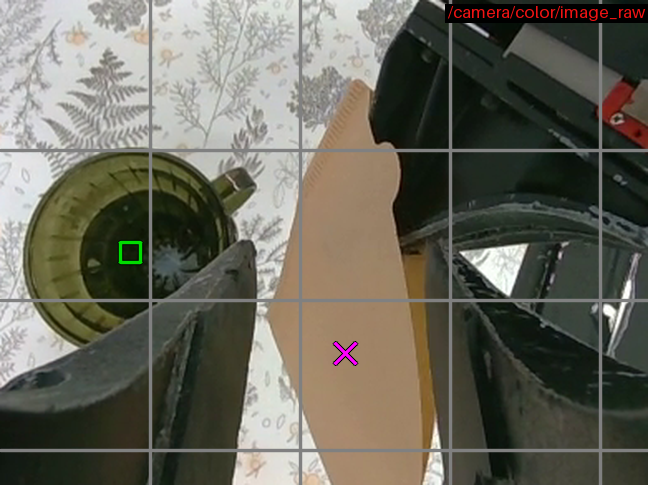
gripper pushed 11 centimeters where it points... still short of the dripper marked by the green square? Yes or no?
yes
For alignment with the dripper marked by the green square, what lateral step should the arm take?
left: 12.8 centimeters
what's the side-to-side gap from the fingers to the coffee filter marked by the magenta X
right: 0.2 centimeters
